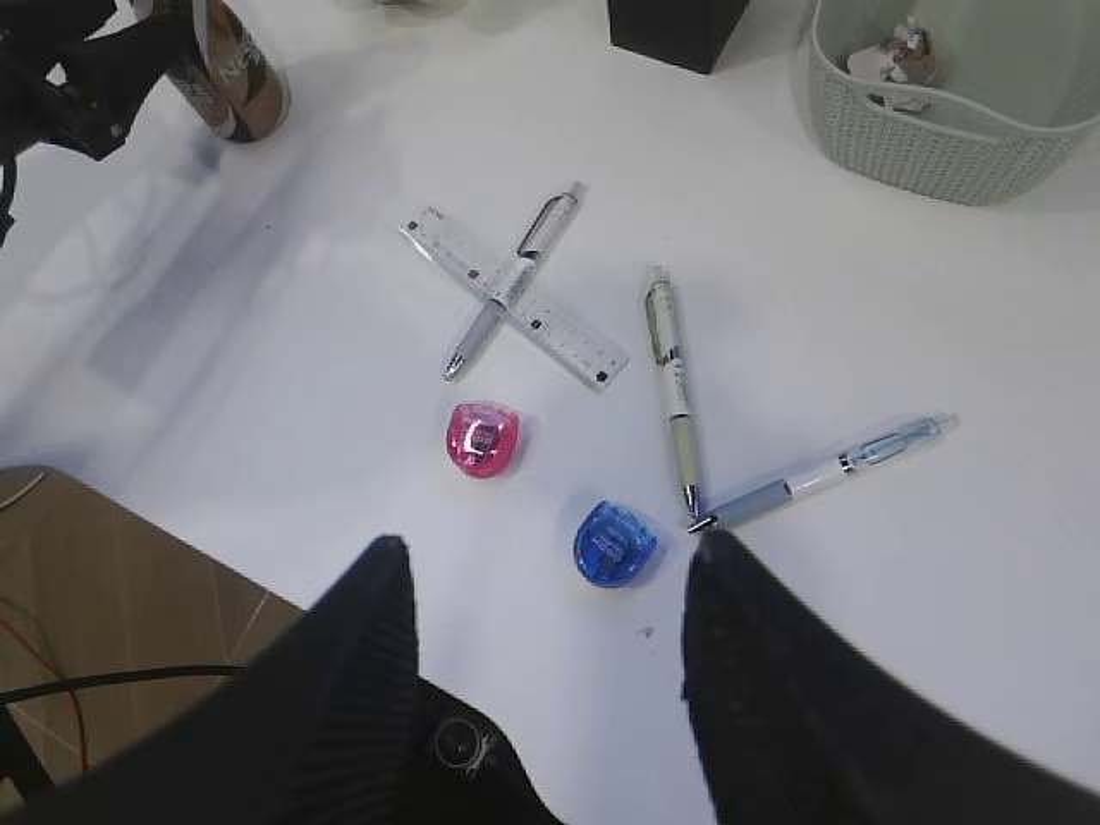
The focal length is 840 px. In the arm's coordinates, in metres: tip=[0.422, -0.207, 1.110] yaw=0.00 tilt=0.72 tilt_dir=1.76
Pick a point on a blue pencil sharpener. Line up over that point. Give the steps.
Blue pencil sharpener: at (612, 549)
Spot straight below the gripper: (642, 602)
Error right in the picture ≈ -0.013 m
Error up in the picture ≈ 0.026 m
Picture right, in the arm's axes = (cos(yaw), sin(yaw)) = (cos(0.00), sin(0.00)) = (1.000, 0.000)
Picture up, in the arm's axes = (-sin(yaw), cos(yaw)) = (0.000, 1.000)
Move = error right × picture right + error up × picture up = -0.013 × (1.000, 0.000) + 0.026 × (0.000, 1.000) = (-0.013, 0.026) m
Target = tip + move = (0.422, -0.207) + (-0.013, 0.026) = (0.409, -0.181) m
Distance to move = √((-0.013)² + 0.026²) = 0.029 m
Already lined up (within 0.02 m)? 0.029 ≥ 0.02, so no
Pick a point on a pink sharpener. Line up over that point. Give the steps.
Pink sharpener: at (483, 433)
Spot straight below the gripper: (642, 602)
Error right in the picture ≈ -0.082 m
Error up in the picture ≈ 0.091 m
Picture right, in the arm's axes = (cos(yaw), sin(yaw)) = (cos(0.00), sin(0.00)) = (1.000, 0.000)
Picture up, in the arm's axes = (-sin(yaw), cos(yaw)) = (0.000, 1.000)
Move = error right × picture right + error up × picture up = -0.082 × (1.000, 0.000) + 0.091 × (0.000, 1.000) = (-0.082, 0.091) m
Target = tip + move = (0.422, -0.207) + (-0.082, 0.091) = (0.340, -0.116) m
Distance to move = √((-0.082)² + 0.091²) = 0.122 m
Already lined up (within 0.02 m)? 0.122 ≥ 0.02, so no
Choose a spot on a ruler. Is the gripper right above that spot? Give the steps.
Ruler: at (547, 325)
Spot straight below the gripper: (642, 602)
Error right in the picture ≈ -0.049 m
Error up in the picture ≈ 0.159 m
Picture right, in the arm's axes = (cos(yaw), sin(yaw)) = (cos(0.00), sin(0.00)) = (1.000, 0.000)
Picture up, in the arm's axes = (-sin(yaw), cos(yaw)) = (0.000, 1.000)
Move = error right × picture right + error up × picture up = -0.049 × (1.000, 0.000) + 0.159 × (0.000, 1.000) = (-0.049, 0.159) m
Target = tip + move = (0.422, -0.207) + (-0.049, 0.159) = (0.373, -0.048) m
Distance to move = √((-0.049)² + 0.159²) = 0.166 m
Lined up (within 0.02 m)? 0.166 ≥ 0.02, so no
